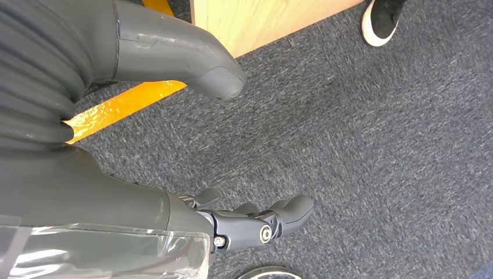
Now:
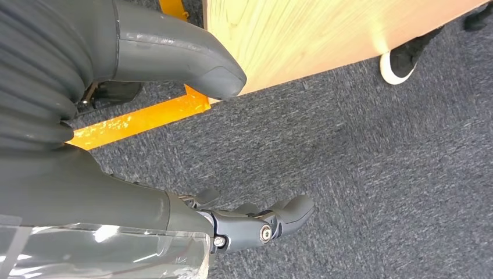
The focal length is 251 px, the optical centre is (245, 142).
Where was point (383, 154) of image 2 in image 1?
[376, 101]
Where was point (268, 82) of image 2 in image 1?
[254, 41]
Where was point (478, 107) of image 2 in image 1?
[462, 43]
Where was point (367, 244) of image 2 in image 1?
[371, 190]
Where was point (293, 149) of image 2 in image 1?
[288, 108]
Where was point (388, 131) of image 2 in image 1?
[378, 77]
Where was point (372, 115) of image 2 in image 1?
[361, 64]
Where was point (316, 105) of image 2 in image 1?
[305, 61]
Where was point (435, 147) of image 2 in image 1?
[425, 88]
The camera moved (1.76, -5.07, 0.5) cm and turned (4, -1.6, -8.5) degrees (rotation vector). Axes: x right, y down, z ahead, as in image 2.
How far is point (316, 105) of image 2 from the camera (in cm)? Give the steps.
Match in image 1: (305, 61)
Lens distortion: small
With the camera's turn undone = (305, 61) rotated by (-4, 1.6, 8.5) degrees = (321, 89)
Shift in y = 89 - 105 = -16 px
Pixels from centre = 89 - 142 = -53 px
Depth = (focal length * move down - pixels from centre * move ahead) / shift = (251 * (-5.07) - (-53) * 0.5) / (-16) = (-1272.57 - (-26.5)) / (-16) = -1246.07 / (-16) = 77.9 cm
